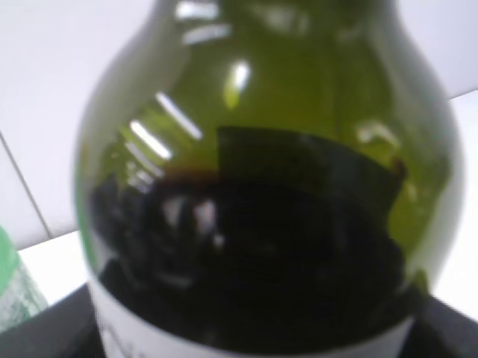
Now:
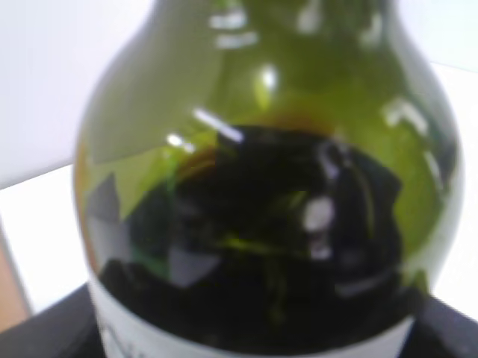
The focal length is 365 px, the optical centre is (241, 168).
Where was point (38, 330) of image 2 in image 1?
on the gripper
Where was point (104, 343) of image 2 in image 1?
on the gripper
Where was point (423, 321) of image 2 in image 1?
on the gripper
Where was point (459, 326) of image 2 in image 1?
on the gripper
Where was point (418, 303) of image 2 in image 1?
on the gripper
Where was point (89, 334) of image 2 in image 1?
on the gripper
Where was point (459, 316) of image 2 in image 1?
on the gripper
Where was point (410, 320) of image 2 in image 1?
on the gripper
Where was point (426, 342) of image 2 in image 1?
on the gripper
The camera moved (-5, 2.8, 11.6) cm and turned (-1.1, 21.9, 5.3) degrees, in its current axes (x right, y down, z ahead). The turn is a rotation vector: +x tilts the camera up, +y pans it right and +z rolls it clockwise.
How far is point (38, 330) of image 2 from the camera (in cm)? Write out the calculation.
Match in image 1: it moves with the camera, so can't triangulate
Estimated depth: about 6.9 cm
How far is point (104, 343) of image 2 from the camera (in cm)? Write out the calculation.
Match in image 1: it moves with the camera, so can't triangulate
Estimated depth: about 7.5 cm
